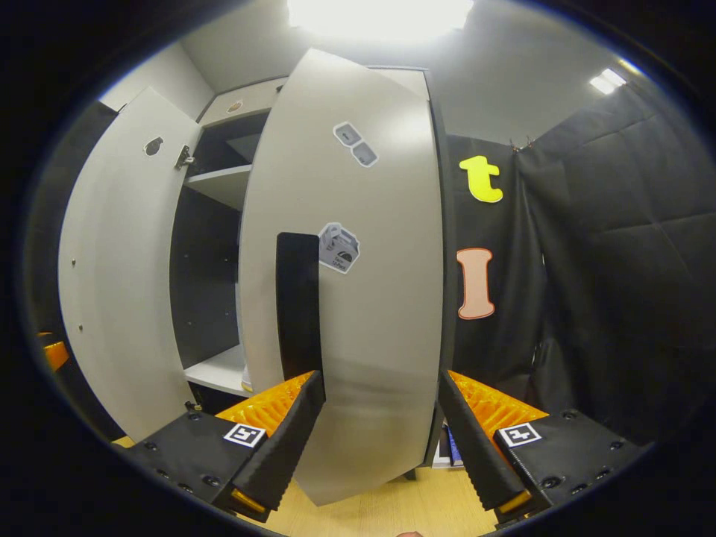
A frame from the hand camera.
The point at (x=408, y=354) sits 284 mm from the camera.
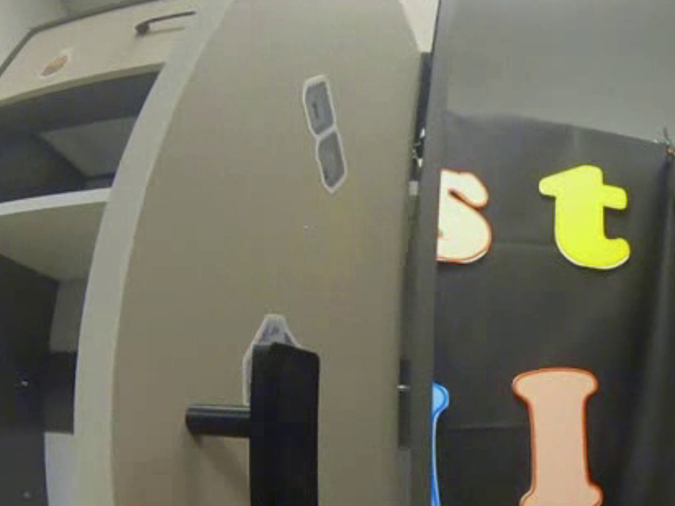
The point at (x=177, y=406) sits 140 mm from the camera.
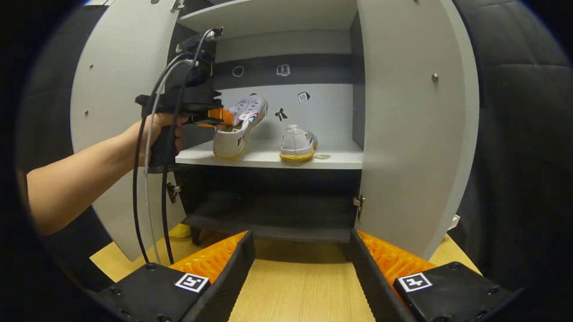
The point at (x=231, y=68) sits 591 mm from the camera.
